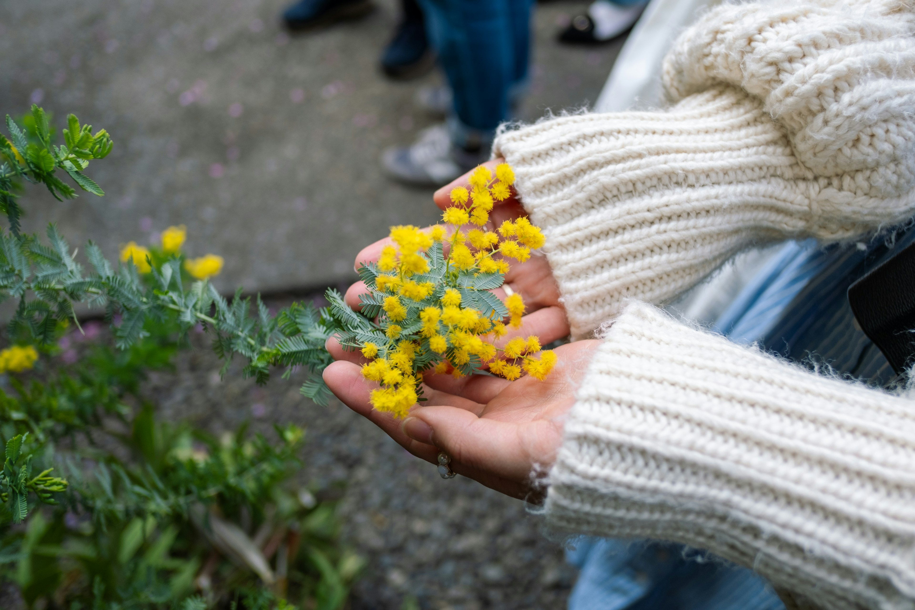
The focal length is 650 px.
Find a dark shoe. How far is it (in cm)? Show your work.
Location: (408, 51)
Edges: (399, 78), (419, 19)
Apparent size = sqrt((419 - 399)^2 + (78 - 19)^2) = 62 px
Real size: about 13.2 cm
Depth = focal length * real size / apparent size = 650 * 13.2 / 62 = 138.4 cm
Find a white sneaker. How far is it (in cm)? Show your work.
Location: (430, 159)
Edges: (382, 163), (487, 155)
Apparent size = sqrt((487 - 382)^2 + (163 - 155)^2) = 105 px
Real size: about 19.8 cm
Depth = focal length * real size / apparent size = 650 * 19.8 / 105 = 122.6 cm
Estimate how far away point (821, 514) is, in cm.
38.2
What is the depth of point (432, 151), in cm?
123.2
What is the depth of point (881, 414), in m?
0.392
